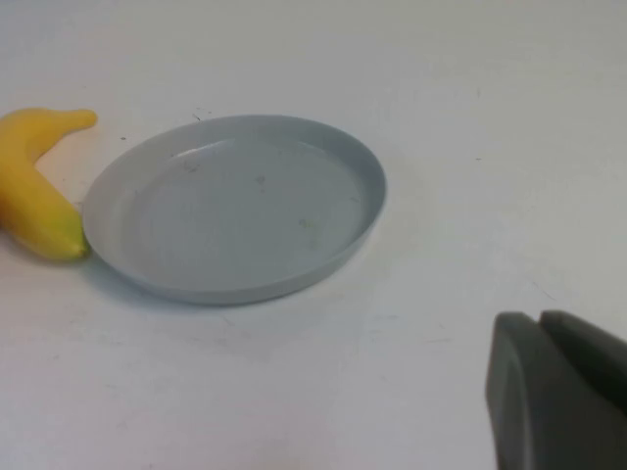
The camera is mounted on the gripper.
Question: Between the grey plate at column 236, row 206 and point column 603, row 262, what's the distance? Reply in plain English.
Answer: Straight-line distance, the grey plate at column 236, row 206 to point column 603, row 262: 230 millimeters.

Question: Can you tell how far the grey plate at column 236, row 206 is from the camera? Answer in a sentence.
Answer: The distance from the camera to the grey plate at column 236, row 206 is 400 millimeters.

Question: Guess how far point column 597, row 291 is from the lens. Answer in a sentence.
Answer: Point column 597, row 291 has a depth from the camera of 335 millimeters.

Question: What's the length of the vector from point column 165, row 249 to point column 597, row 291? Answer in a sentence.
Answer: From point column 165, row 249 to point column 597, row 291 it is 253 millimeters.

